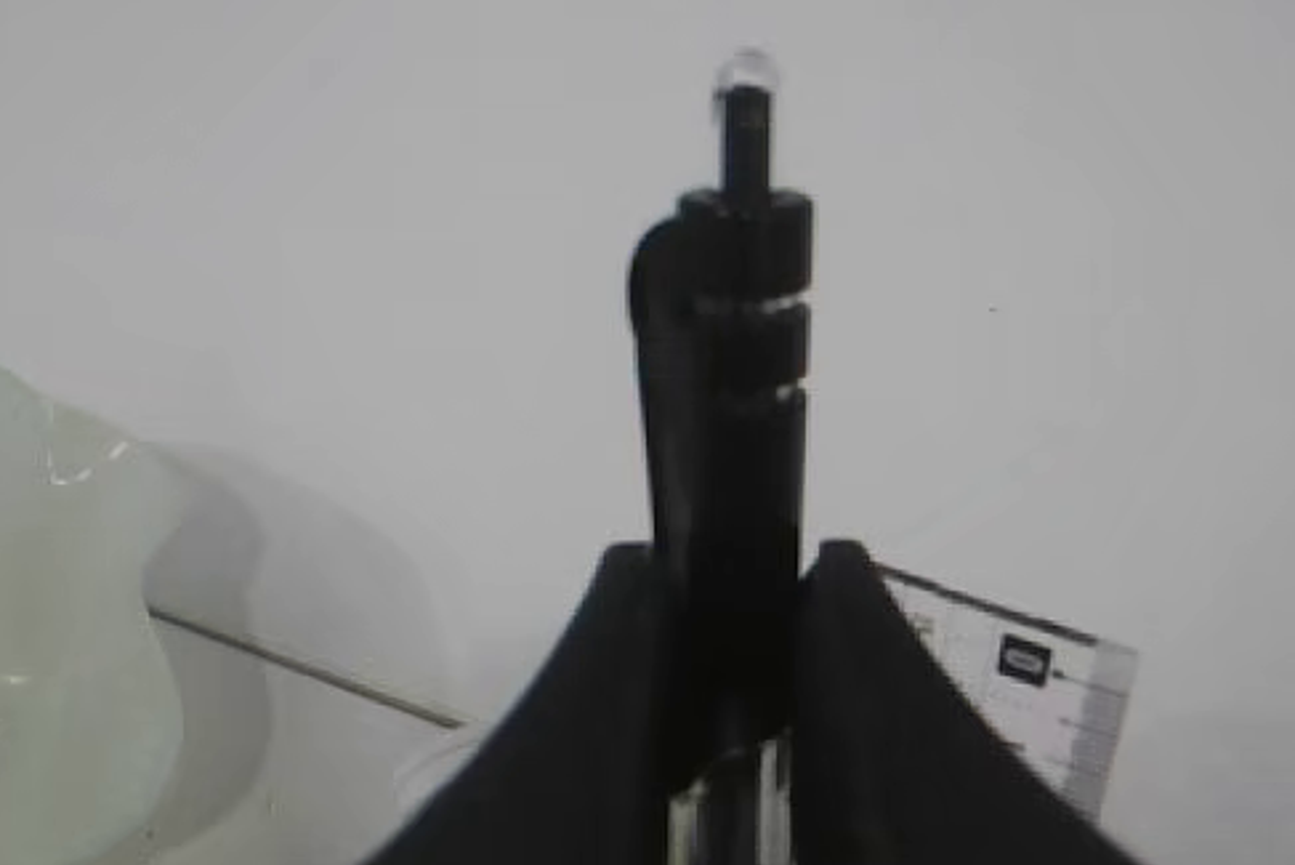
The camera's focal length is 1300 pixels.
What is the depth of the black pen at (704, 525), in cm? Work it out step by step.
True size ≈ 1.3 cm
Endpoints: (652, 525), (801, 525)
Apparent size = 801 - 652 = 149 px
Depth = focal length * true size / apparent size = 1300 * 1.3 / 149 = 11.3 cm
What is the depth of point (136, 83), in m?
0.550
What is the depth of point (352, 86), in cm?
54.5
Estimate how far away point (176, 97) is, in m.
0.541
